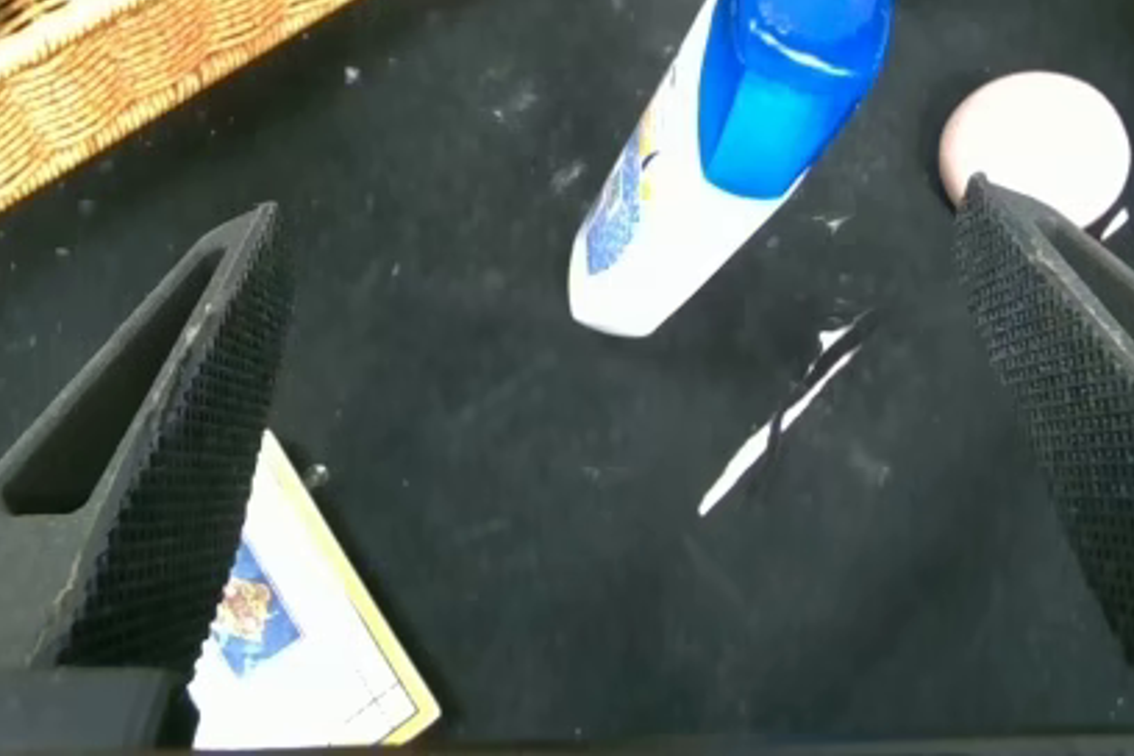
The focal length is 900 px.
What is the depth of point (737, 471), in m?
0.309
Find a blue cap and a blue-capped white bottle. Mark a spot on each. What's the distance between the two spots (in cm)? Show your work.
Blue cap: at (799, 29), depth ≈ 17.3 cm
Blue-capped white bottle: at (768, 84), depth ≈ 17.7 cm
Offset across the image ≈ 1.1 cm
Depth offset = 17.7 - 17.3 = 0.4 cm
Straight-line distance = √(offset across the image² + depth offset²) = √(1.1² + 0.4²) = 1.2 cm
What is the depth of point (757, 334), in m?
0.328
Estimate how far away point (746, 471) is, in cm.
31.0
